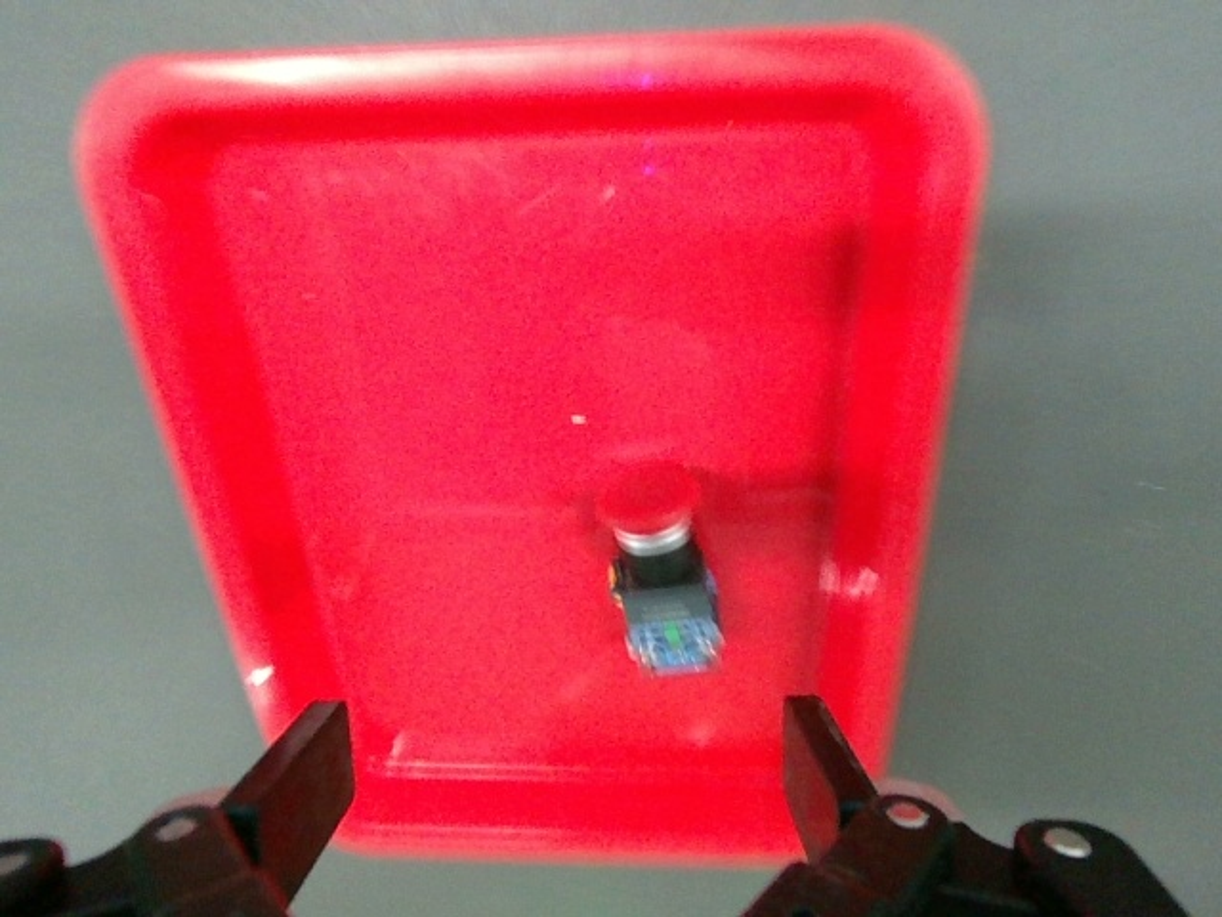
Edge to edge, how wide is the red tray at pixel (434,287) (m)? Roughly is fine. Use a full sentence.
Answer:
The span of the red tray at pixel (434,287) from edge to edge is 0.27 m.
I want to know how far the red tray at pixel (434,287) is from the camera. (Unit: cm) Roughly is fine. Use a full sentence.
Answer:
Seen from the camera, the red tray at pixel (434,287) lies at a depth of 26 cm.
